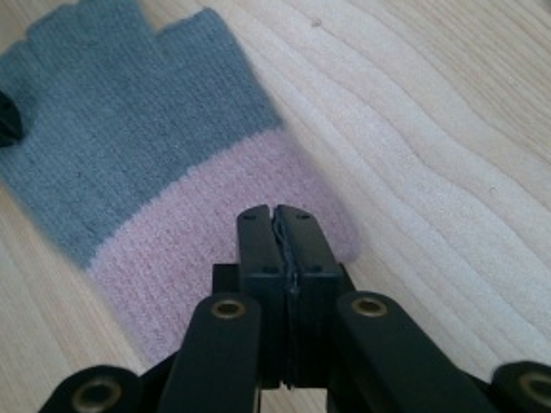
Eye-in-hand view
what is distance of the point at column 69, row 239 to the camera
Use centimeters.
14.6cm
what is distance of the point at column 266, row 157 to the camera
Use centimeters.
15.1cm
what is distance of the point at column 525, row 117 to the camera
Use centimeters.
15.8cm
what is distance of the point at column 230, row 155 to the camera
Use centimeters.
15.1cm
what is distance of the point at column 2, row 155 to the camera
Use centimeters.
15.4cm
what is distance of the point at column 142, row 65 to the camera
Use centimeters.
16.0cm
